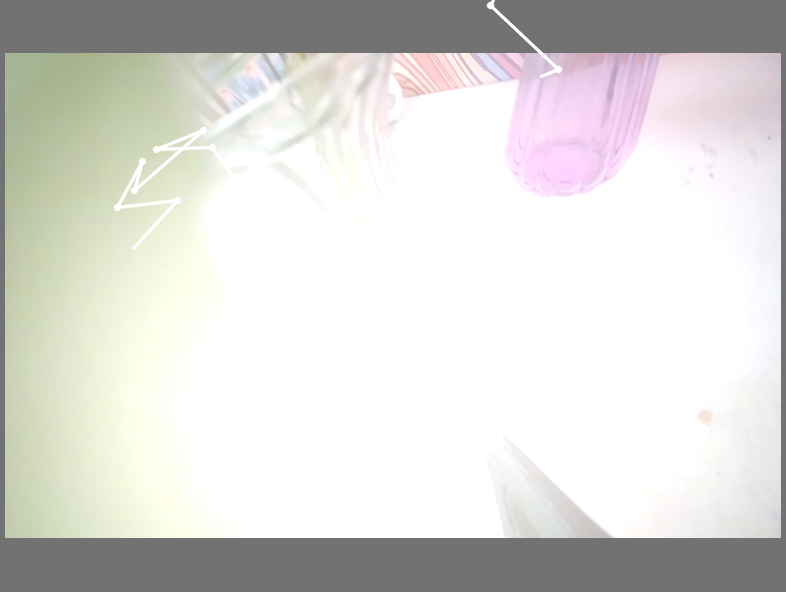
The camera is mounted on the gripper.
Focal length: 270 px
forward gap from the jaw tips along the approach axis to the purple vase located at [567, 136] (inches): 7
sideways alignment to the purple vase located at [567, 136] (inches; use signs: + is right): +6
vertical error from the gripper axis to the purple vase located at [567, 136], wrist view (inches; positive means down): -4
